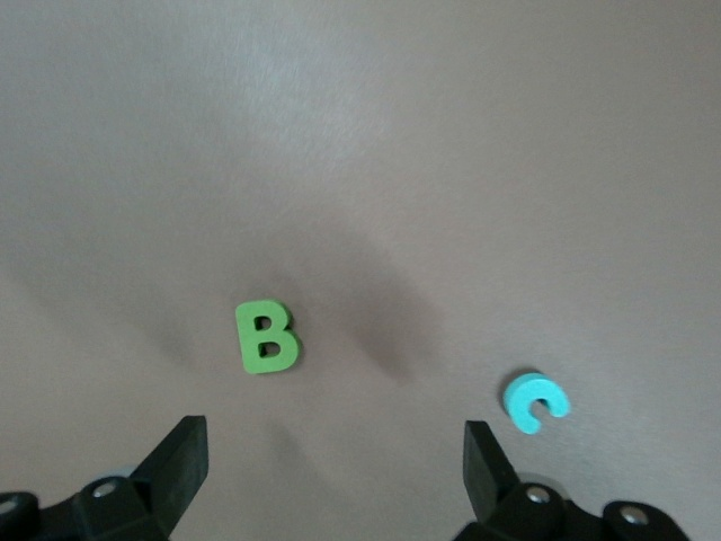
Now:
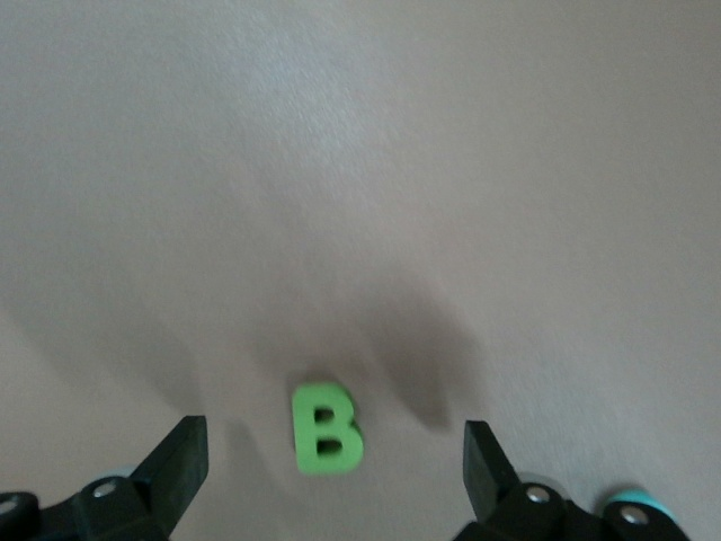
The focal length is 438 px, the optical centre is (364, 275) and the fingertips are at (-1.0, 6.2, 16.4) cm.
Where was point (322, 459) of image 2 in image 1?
[264, 359]
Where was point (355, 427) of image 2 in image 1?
[291, 333]
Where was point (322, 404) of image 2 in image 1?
[262, 314]
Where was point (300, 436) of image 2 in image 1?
[244, 342]
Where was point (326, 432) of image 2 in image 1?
[265, 337]
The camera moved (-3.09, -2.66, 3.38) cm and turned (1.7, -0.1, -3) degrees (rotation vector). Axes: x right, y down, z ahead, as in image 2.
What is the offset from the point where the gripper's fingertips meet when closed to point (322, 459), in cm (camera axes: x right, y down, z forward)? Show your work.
Same point in image 1: (264, 359)
Lens distortion: small
Without the rotation = (264, 359) rotated by (-1.7, 0.1, 3) degrees = (260, 367)
Parallax in y = 367 - 459 = -92 px
Pixels from centre = 367 - 275 = 92 px
Depth = (focal length * move down - pixels from centre * move ahead) / parallax = (438 * (-2.66) - 92 * 3.38) / (-92) = (-1165.08 - 310.96) / (-92) = -1476.04 / (-92) = 16.0 cm
Right of the camera = (x - centre x) * depth / focal length = (322 - 364) * 16.0 / 438 = -1.5 cm
Down from the camera = (y - centre y) * depth / focal length = (459 - 275) * 16.0 / 438 = 6.7 cm
From the fingertips = (right, down, depth) - fingertips = (-1.5, 6.7, 16.0) - (-1.0, 6.2, 16.4) = (-0.5, 0.5, -0.4) cm
Would the fingertips close on that exact spot? yes
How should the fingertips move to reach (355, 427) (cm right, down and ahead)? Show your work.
Same point in image 1: (291, 333)
Lens distortion: small
Without the rotation = (291, 333) rotated by (-1.7, 0.1, 3) degrees = (288, 342)
Parallax in y = 342 - 427 = -85 px
Pixels from centre = 342 - 275 = 67 px
Depth = (focal length * move down - pixels from centre * move ahead) / parallax = (438 * (-2.66) - 67 * 3.38) / (-85) = (-1165.08 - 226.46) / (-85) = -1391.54 / (-85) = 16.4 cm
Right of the camera = (x - centre x) * depth / focal length = (355 - 364) * 16.4 / 438 = -0.3 cm
Down from the camera = (y - centre y) * depth / focal length = (427 - 275) * 16.4 / 438 = 5.7 cm
From the fingertips = (right, down, depth) - fingertips = (-0.3, 5.7, 16.4) - (-1.0, 6.2, 16.4) = (0.7, -0.5, 0.0) cm
Would the fingertips close on that exact spot? yes
